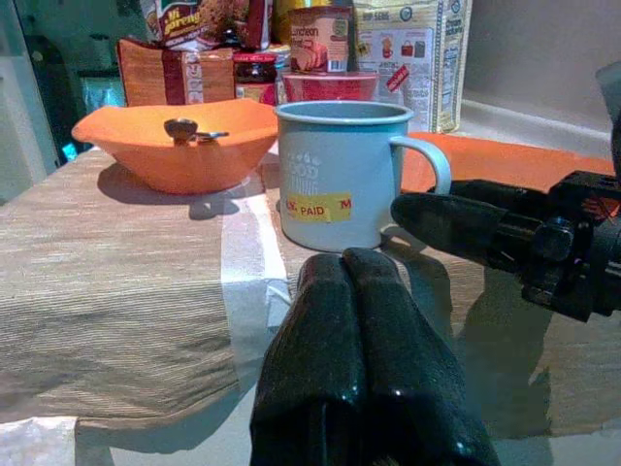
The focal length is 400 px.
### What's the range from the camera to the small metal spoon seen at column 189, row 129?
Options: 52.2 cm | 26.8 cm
26.8 cm

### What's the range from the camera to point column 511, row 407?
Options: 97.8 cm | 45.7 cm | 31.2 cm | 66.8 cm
31.2 cm

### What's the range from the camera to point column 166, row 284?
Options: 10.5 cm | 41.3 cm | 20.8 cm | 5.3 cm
20.8 cm

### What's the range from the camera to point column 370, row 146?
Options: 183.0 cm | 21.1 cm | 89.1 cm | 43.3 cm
21.1 cm

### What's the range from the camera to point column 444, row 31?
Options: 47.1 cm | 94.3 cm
47.1 cm

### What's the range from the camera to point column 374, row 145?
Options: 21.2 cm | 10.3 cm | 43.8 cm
21.2 cm

